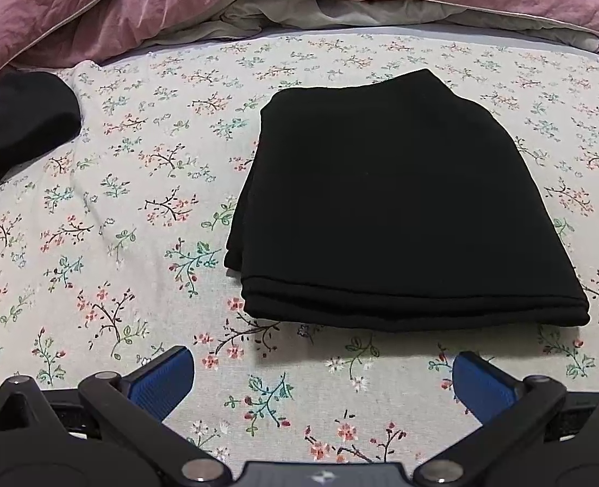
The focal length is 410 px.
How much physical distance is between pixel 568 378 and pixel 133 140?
0.477 meters

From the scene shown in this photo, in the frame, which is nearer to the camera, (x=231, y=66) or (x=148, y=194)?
(x=148, y=194)

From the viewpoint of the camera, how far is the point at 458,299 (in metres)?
0.224

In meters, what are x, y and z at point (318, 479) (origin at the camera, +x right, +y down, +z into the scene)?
(0.002, 0.037, 0.057)

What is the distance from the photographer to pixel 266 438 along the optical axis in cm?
21.1

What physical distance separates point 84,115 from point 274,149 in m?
0.338

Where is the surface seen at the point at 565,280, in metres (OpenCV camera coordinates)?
(0.173, 0.023, 0.223)

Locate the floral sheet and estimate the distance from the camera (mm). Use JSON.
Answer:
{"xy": [92, 268], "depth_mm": 295}

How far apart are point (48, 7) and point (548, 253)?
0.837m

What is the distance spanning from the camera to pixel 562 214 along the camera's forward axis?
0.317m

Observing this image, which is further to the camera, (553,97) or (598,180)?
(553,97)

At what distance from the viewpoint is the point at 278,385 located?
0.232 metres

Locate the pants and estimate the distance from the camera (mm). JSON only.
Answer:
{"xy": [390, 208], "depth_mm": 268}

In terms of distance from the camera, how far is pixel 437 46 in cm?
56.4

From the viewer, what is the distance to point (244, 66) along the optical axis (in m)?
0.536

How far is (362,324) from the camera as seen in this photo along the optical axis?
0.746 feet

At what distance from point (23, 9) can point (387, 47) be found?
67.2cm

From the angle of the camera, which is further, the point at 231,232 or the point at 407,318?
the point at 231,232

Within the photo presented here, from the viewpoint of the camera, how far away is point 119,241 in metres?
0.315
